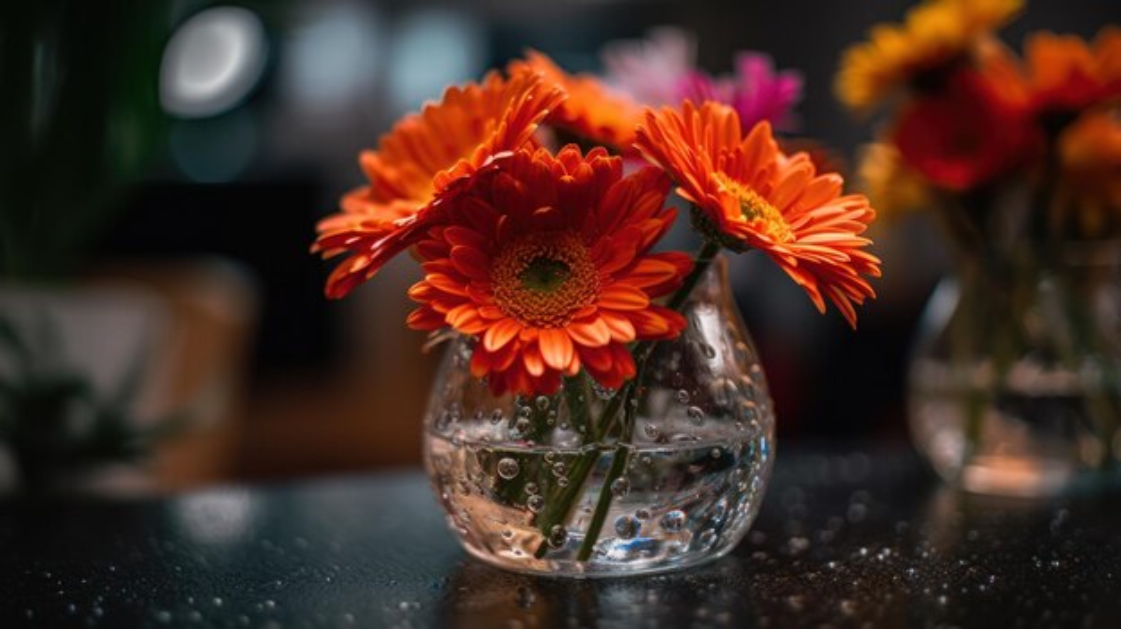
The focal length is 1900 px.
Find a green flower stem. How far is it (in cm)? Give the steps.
Pixel: (609, 425)
Endpoints: (538, 558), (706, 242)
Size in the image = √((706 - 538)² + (558 - 242)²) = 358 px
Actual size ≈ 12.4 cm
Depth = focal length × actual size / size in the image = 1900 × 12.4 / 358 = 65.8 cm
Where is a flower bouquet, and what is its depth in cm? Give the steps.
Pixel: (593, 310)
Endpoints: (529, 58), (658, 568)
Size in the image = √((658 - 529)² + (568 - 58)²) = 526 px
Actual size ≈ 18.2 cm
Depth = focal length × actual size / size in the image = 1900 × 18.2 / 526 = 65.7 cm
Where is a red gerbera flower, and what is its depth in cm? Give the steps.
Pixel: (552, 267)
Endpoints: (409, 318), (670, 224)
Size in the image = √((670 - 409)² + (318 - 224)²) = 277 px
Actual size ≈ 9.4 cm
Depth = focal length × actual size / size in the image = 1900 × 9.4 / 277 = 64.5 cm
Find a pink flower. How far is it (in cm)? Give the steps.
Pixel: (749, 90)
Endpoints: (681, 81), (801, 97)
Size in the image = √((801 - 681)² + (97 - 81)²) = 121 px
Actual size ≈ 4.7 cm
Depth = focal length × actual size / size in the image = 1900 × 4.7 / 121 = 73.8 cm
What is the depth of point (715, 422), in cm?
67.2
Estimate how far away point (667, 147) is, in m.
0.637
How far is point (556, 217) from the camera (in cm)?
65.0
